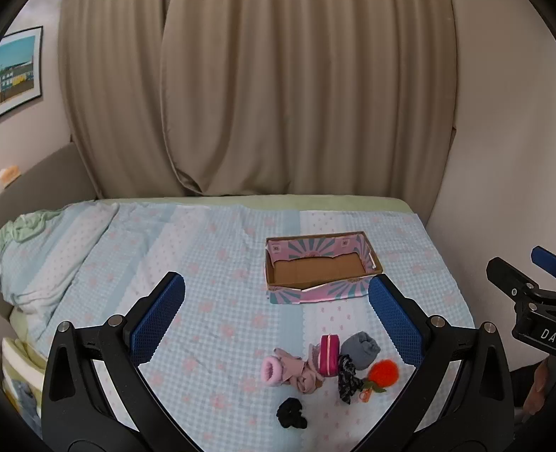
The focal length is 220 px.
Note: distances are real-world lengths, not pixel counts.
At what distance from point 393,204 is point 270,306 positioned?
2.477 ft

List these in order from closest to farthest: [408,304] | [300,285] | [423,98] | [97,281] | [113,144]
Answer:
[408,304], [300,285], [97,281], [423,98], [113,144]

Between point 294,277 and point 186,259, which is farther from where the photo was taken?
point 186,259

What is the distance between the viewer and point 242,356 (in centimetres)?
46.8

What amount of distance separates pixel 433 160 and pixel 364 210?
43.4 centimetres

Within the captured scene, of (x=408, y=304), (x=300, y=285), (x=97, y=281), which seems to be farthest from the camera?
(x=97, y=281)

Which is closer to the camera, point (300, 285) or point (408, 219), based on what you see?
point (300, 285)

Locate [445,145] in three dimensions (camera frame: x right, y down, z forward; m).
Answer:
(0.774, -0.357, 0.737)

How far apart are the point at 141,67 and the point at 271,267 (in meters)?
1.05

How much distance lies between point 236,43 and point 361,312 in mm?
1039

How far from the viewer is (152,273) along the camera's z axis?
2.164ft

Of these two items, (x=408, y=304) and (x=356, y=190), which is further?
(x=356, y=190)

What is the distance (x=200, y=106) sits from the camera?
2.478 ft

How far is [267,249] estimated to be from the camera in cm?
62.6

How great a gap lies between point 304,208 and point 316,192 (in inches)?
6.60

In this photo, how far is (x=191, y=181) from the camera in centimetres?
96.6

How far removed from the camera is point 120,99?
0.73 m

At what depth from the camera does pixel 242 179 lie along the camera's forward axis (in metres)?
0.97

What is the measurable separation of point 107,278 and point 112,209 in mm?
474

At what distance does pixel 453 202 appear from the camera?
0.75m

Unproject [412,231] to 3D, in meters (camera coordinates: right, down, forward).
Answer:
(0.550, 0.029, 0.777)

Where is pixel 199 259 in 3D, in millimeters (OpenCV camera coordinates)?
(-270, 118, 718)

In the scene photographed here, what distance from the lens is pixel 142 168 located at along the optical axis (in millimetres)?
960
